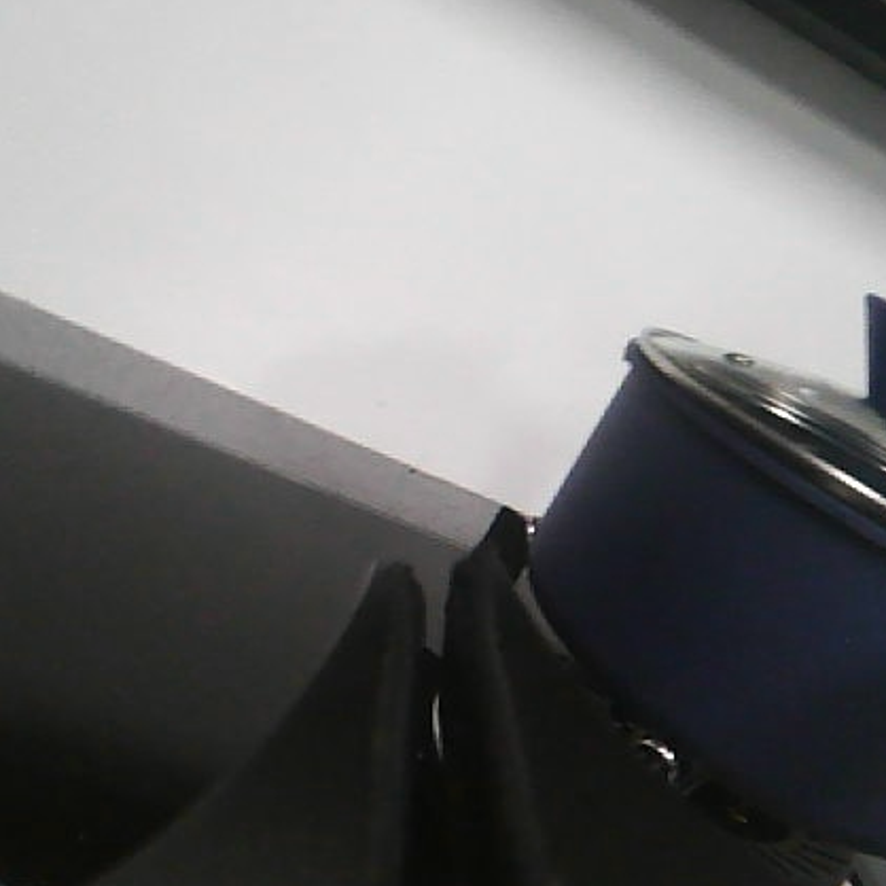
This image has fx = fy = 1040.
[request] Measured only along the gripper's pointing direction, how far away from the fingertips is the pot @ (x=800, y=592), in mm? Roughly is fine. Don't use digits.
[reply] One hundred twenty-nine millimetres.
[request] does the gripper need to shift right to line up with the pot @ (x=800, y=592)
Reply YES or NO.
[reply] YES.
